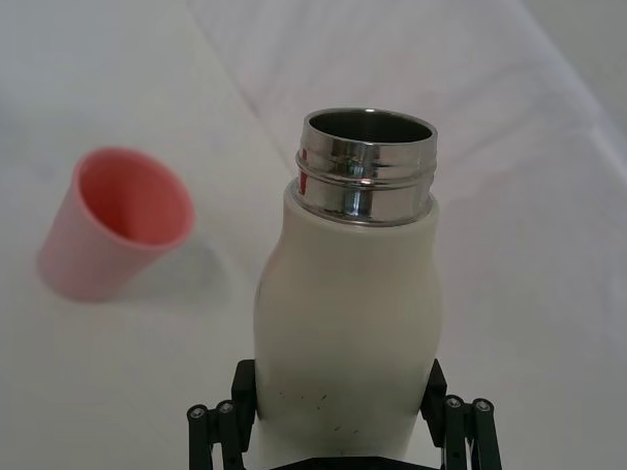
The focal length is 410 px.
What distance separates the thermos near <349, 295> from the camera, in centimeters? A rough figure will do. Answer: Looks like 12 cm.
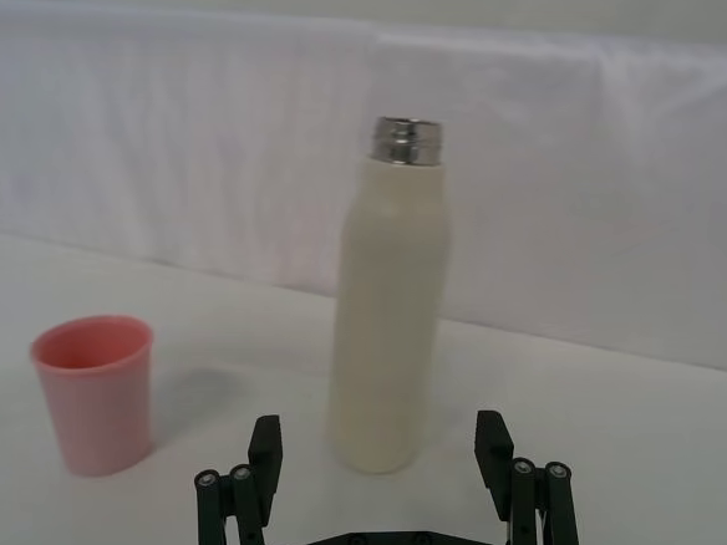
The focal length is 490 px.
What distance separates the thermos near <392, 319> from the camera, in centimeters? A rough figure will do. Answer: Looks like 29 cm.
